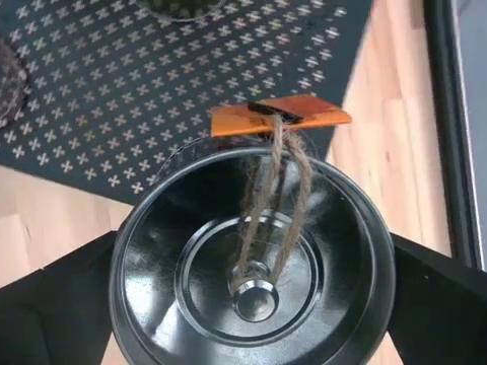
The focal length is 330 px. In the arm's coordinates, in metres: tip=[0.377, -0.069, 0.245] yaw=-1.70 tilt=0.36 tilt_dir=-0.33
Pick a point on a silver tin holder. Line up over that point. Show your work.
Silver tin holder: pixel (253, 266)
Going straight down, the gripper lands at: (245, 240)
Offset right in the image ≈ -0.002 m
Offset up in the image ≈ -0.003 m
Image right, in the arm's axes = (cos(yaw), sin(yaw)) = (cos(-1.70), sin(-1.70)) = (-0.129, -0.992)
Image up, in the arm's axes = (-sin(yaw), cos(yaw)) = (0.992, -0.129)
Move = offset right × image right + offset up × image up = -0.002 × (-0.129, -0.992) + (-0.003) × (0.992, -0.129) = (-0.003, 0.002) m
New position = tip + move = (0.377, -0.069) + (-0.003, 0.002) = (0.374, -0.067) m
Distance to move = √((-0.003)² + 0.002²) = 0.004 m
Lined up already (within 0.02 m)? 0.004 < 0.02, so yes
